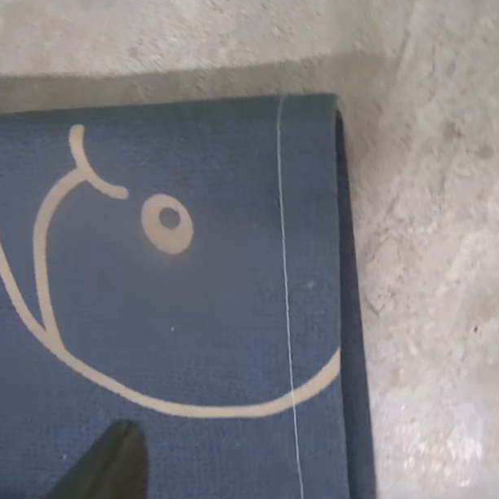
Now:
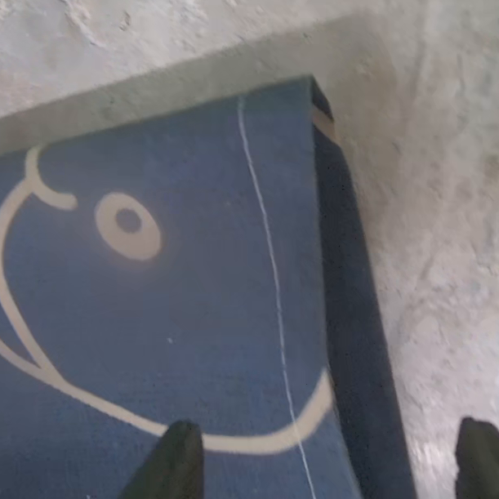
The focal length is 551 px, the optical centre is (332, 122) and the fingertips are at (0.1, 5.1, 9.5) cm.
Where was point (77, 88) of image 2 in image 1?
[106, 27]
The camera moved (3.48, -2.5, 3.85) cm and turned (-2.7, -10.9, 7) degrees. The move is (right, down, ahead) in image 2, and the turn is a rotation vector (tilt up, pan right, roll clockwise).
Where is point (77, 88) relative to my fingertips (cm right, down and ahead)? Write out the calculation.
Match in image 1: (106, 27)
Lens distortion: small
With the camera's turn undone = (106, 27) rotated by (2.7, 10.9, -7) degrees = (209, 27)
Parallax in x = 209 − 77 = 132 px
Pixels from centre = 209 − 332 = -123 px
Depth = (focal length × move right − pixels from centre × move ahead) / parallax = (551 × 3.48 − (-123) × 3.85) / 132 = (1917.48 − (-473.55)) / 132 = 2391.03 / 132 = 18.1 cm
Right of the camera = (x − centre x) × depth / focal length = (77 − 332) × 18.1 / 551 = -8.4 cm
Down from the camera = (y − centre y) × depth / focal length = (88 − 122) × 18.1 / 551 = -1.1 cm
From the fingertips = (right, down, depth) − fingertips = (-8.4, -1.1, 18.1) − (0.1, 5.1, 9.5) = (-8.5, -6.2, 8.6) cm
Between the fingers? no
